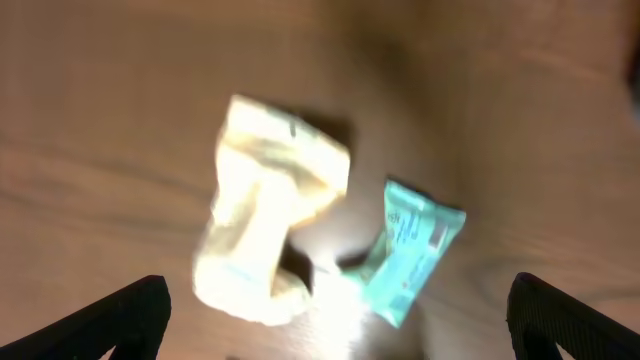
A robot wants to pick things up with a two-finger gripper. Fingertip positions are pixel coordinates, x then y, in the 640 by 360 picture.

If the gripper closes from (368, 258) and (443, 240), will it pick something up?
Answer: No

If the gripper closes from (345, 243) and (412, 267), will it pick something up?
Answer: No

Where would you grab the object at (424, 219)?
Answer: [[370, 236], [436, 275]]

